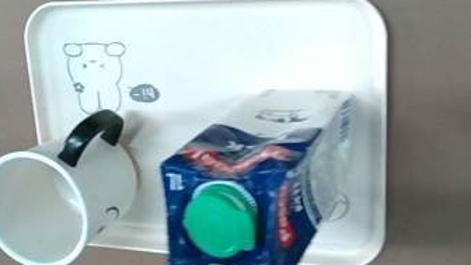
(1) Imagine wiping the image blank with a sideways stroke beginning at the right border. Does the cup at x=48, y=196 vanish ahead of the centre point?
Solution: No
(2) If you listed the objects in the order a Hebrew reader scans a line, which comes first, the cup at x=48, y=196 or the green cap at x=219, y=213?
Solution: The green cap
